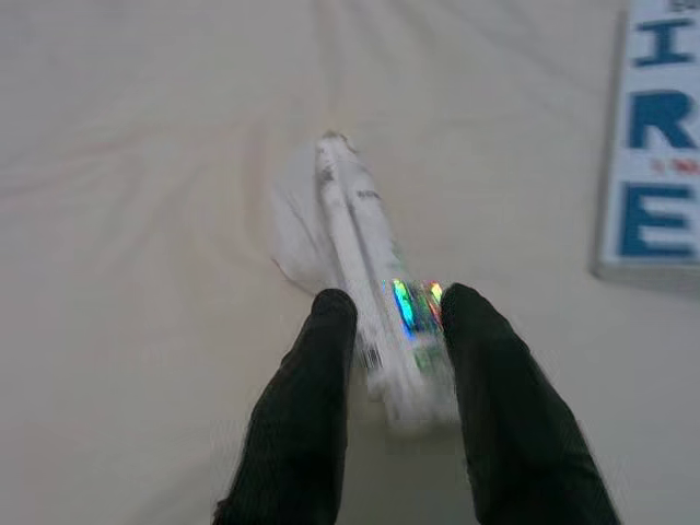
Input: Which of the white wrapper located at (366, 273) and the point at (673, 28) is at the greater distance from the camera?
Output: point at (673, 28)
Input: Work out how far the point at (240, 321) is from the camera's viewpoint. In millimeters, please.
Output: 194
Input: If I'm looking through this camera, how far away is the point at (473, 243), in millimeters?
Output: 189
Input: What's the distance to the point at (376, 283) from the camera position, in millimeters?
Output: 145
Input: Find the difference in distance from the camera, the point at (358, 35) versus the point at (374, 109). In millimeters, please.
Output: 45
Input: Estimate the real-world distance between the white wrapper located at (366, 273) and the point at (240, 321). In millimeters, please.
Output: 73
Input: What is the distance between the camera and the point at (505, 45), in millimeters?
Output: 260
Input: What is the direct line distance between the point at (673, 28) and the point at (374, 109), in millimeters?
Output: 157
